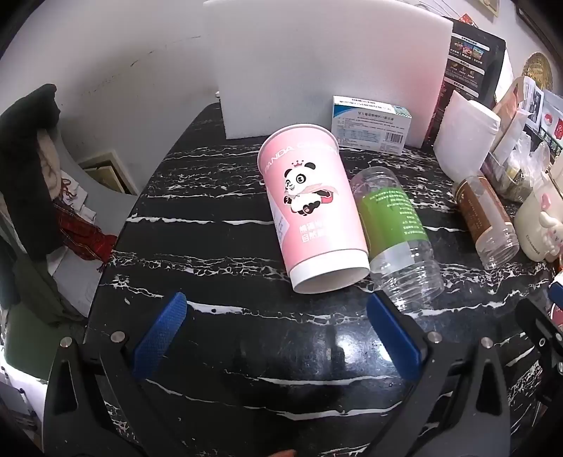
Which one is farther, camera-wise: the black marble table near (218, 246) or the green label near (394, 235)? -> the black marble table
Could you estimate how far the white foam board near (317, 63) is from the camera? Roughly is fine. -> 24cm
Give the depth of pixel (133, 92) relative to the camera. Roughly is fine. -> 46cm
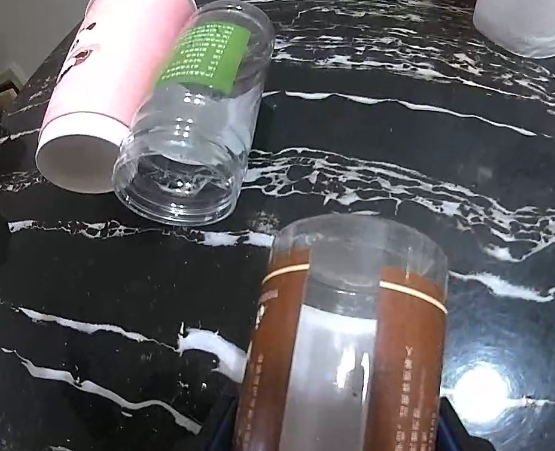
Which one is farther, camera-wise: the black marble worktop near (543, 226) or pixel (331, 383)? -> the black marble worktop near (543, 226)
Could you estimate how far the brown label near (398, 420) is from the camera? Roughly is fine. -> 7cm
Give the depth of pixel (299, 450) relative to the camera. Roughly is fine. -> 7cm
